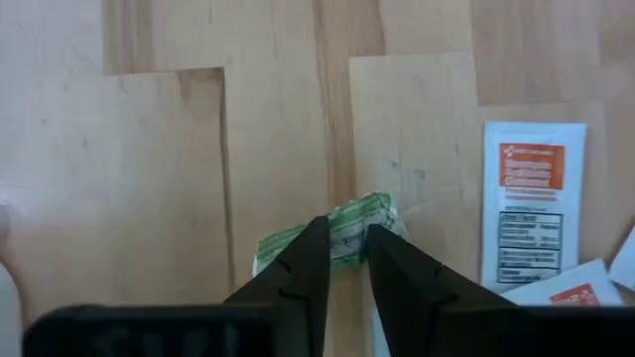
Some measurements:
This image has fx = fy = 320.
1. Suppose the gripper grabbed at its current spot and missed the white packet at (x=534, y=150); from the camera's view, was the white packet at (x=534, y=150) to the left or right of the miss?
right
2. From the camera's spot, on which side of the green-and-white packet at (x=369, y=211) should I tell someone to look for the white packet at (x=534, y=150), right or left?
right
